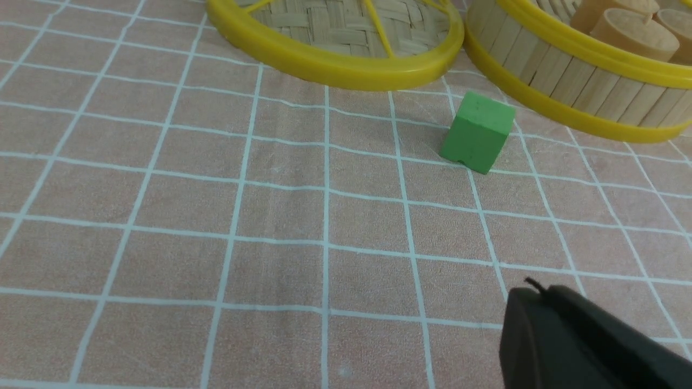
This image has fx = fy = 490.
depth at the basket @ (x=561, y=80): 37 cm
the spot at pixel (x=490, y=83) camera distance: 41 cm
the spot at pixel (x=392, y=234) or the lid @ (x=335, y=64) farther away: The lid @ (x=335, y=64)
closer to camera (the spot at pixel (x=406, y=73) vs the spot at pixel (x=352, y=153)): The spot at pixel (x=352, y=153)
lens-to-spot at pixel (x=220, y=53) distance: 36 cm
camera depth of the spot at pixel (x=125, y=342): 20 cm
the spot at pixel (x=63, y=292) camera range: 21 cm
